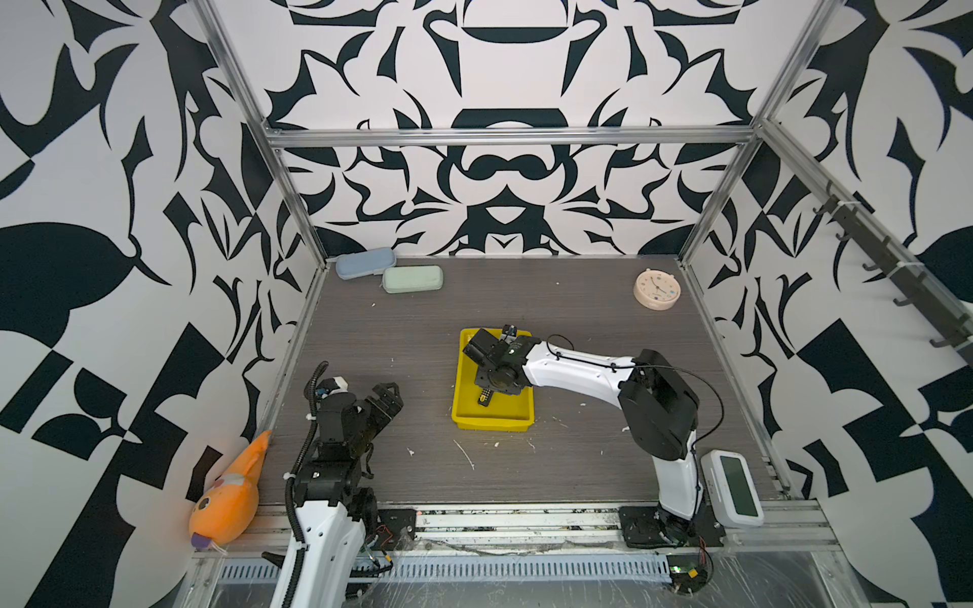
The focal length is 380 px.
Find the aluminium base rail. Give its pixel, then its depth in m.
(441, 529), 0.765 m
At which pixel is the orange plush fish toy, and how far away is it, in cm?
(224, 510), 68.9 cm
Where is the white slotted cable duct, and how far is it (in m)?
(605, 570), 0.714 m
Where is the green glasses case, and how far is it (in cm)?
(402, 278), 114.3 cm
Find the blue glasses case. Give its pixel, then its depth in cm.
(357, 264), 119.0 cm
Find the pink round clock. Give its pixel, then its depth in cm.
(655, 290), 112.1 cm
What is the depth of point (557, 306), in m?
1.13
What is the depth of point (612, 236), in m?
1.22
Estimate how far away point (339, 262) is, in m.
1.19
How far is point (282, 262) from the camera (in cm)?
105.8
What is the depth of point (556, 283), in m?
1.17
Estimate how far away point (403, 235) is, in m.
1.22
